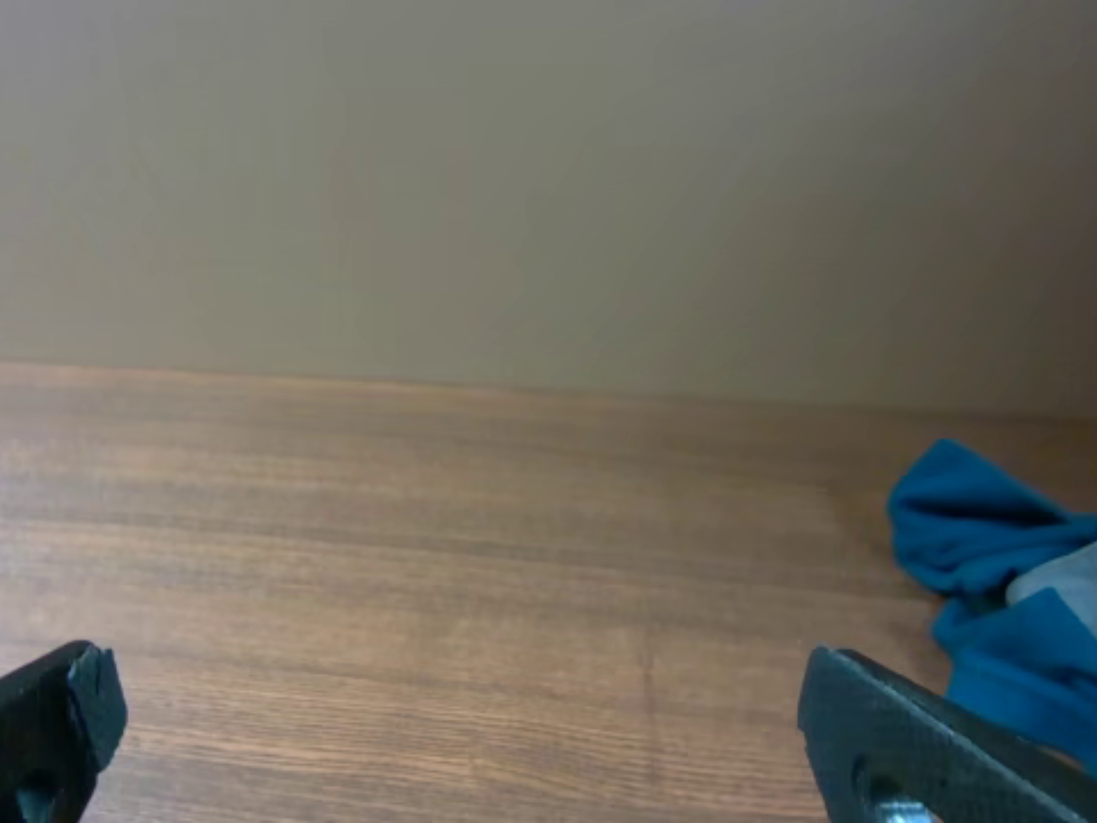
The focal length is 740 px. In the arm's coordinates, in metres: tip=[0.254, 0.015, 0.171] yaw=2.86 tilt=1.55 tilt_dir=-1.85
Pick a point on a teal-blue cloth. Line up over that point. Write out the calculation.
Teal-blue cloth: pixel (1041, 677)
Spot straight below the gripper: below the picture
Error right in the picture ≈ 0.251 m
Error up in the picture ≈ 0.163 m
Picture right, in the arm's axes = (cos(yaw), sin(yaw)) = (cos(2.86), sin(2.86)) = (-0.961, 0.278)
Picture up, in the arm's axes = (-sin(yaw), cos(yaw)) = (-0.278, -0.961)
Move = error right × picture right + error up × picture up = 0.251 × (-0.961, 0.278) + 0.163 × (-0.278, -0.961) = (-0.287, -0.087) m
Target = tip + move = (0.254, 0.015) + (-0.287, -0.087) = (-0.033, -0.072) m
Length of the move = √((-0.287)² + (-0.087)²) = 0.300 m
Lined up before moving (within 0.02 m)? 0.300 ≥ 0.02, so no
